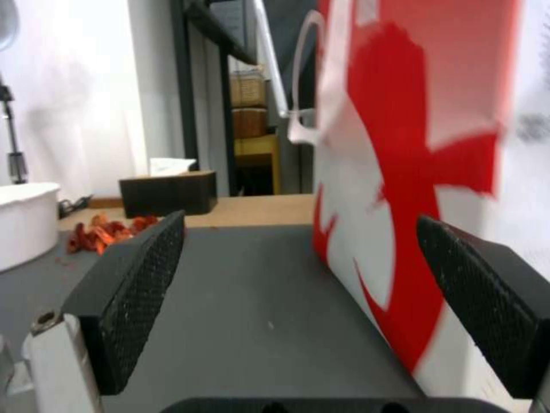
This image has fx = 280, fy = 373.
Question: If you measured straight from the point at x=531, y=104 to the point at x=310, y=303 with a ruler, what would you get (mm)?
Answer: Approx. 255 mm

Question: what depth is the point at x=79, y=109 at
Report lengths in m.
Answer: Approx. 0.856 m

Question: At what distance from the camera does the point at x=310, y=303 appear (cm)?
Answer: Approx. 34.7 cm

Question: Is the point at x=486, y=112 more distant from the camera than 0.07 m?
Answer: Yes

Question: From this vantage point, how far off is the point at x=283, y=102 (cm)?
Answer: Approx. 29.3 cm

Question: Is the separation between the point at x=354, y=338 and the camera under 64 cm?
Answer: Yes

